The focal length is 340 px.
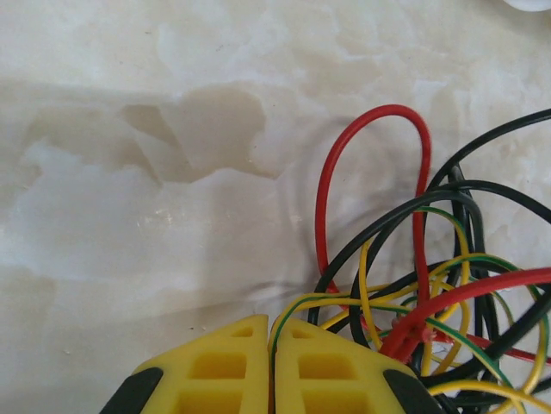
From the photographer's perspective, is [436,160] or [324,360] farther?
[436,160]

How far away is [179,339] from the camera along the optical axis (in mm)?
91

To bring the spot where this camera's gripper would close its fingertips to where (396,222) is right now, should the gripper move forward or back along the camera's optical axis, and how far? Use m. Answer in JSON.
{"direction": "forward", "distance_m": 0.017}

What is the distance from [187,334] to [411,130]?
111 millimetres

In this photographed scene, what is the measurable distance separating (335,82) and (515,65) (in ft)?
0.39

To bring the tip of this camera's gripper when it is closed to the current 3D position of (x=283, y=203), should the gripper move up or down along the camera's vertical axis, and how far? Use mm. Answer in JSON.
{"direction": "up", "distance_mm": 36}

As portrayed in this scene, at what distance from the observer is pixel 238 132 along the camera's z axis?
0.10 meters

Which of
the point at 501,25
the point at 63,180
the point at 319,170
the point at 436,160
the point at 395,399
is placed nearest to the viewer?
the point at 395,399

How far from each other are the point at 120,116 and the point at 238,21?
4.5cm

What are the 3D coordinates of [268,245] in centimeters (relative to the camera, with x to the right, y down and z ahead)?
(0.0, 1.1, 10.4)

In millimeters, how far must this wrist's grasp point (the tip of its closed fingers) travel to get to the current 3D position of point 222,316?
15

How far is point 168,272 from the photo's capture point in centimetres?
8.9

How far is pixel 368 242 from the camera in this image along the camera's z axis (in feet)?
0.37

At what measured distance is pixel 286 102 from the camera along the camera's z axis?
10.6cm

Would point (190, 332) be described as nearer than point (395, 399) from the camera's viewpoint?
No

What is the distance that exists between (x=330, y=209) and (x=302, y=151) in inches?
0.85

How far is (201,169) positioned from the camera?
0.307ft

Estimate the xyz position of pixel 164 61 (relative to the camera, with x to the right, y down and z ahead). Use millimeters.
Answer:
(-28, -39, 88)

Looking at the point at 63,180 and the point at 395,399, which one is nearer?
the point at 395,399

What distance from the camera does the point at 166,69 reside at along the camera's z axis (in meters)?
0.09

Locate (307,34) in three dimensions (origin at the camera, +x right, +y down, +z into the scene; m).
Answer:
(0.012, -0.057, 0.110)

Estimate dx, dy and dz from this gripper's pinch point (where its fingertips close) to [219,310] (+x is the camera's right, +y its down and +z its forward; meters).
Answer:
(-0.015, -0.006, 0.003)

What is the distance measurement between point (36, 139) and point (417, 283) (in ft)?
0.37

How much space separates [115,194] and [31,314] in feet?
0.11

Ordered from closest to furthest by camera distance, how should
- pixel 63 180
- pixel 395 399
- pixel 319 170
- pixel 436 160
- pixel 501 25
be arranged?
pixel 395 399 < pixel 63 180 < pixel 319 170 < pixel 436 160 < pixel 501 25

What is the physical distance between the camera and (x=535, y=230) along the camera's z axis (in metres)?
0.18

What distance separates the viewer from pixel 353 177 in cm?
12.0
